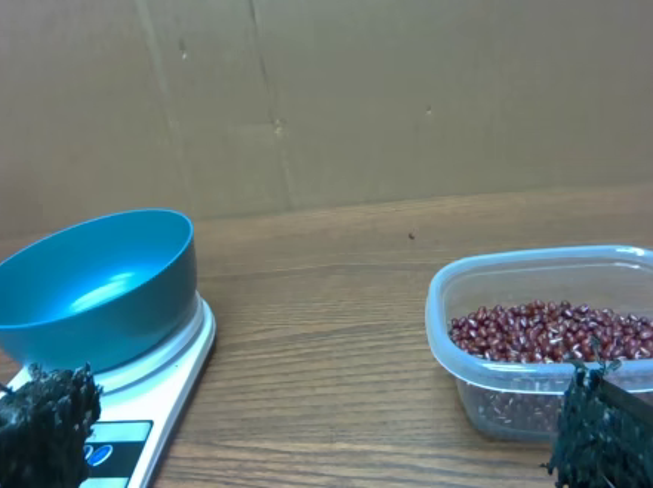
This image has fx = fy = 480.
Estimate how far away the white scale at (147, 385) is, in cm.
34.7
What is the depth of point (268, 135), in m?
0.618
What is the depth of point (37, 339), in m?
0.302
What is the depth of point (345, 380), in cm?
35.4
